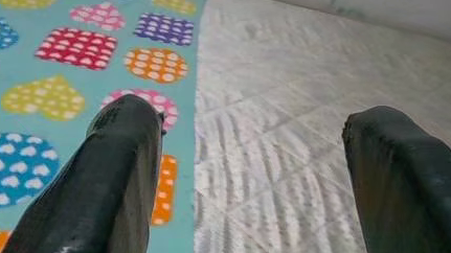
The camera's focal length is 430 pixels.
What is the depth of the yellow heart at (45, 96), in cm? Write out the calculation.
Physical size ~ 12.4 cm
Edges: (5, 92), (84, 100)
Size in pixels = sqrt((84 - 5)**2 + (100 - 92)**2) = 79 px
Depth = focal length * physical size / size in pixels = 430 * 12.4 / 79 = 67.5 cm
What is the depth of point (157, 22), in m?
1.01
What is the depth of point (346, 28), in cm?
129.8
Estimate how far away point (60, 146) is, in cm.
61.4
